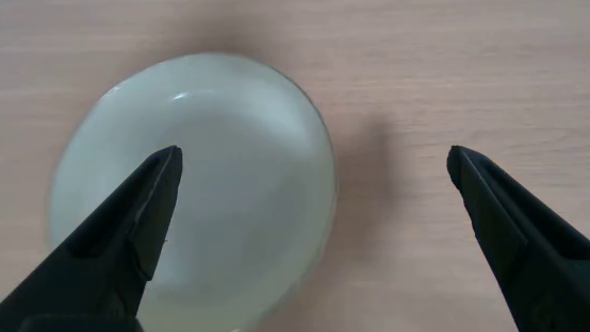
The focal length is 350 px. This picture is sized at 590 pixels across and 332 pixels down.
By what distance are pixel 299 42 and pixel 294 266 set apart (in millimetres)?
130

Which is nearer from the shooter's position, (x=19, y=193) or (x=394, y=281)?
(x=394, y=281)

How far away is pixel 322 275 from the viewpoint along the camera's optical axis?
0.17 meters

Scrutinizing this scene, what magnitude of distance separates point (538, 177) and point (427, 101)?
63mm

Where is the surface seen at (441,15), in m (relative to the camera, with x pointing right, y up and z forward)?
(0.083, 0.085, 0.195)

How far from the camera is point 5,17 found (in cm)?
26.3

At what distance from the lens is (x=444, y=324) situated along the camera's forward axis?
5.97 inches

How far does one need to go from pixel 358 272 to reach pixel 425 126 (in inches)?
3.22

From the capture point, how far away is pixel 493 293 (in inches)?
5.98

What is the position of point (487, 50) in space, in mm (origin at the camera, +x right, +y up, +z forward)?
(103, 62, 185)

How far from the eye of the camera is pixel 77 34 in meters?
0.24

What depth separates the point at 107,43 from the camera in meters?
0.23

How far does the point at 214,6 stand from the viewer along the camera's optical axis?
0.748 ft

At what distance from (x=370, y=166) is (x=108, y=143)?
0.476 ft

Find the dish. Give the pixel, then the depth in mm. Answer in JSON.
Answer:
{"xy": [192, 191], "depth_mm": 188}

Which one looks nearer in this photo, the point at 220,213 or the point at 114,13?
the point at 220,213

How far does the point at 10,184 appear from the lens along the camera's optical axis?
0.705 feet
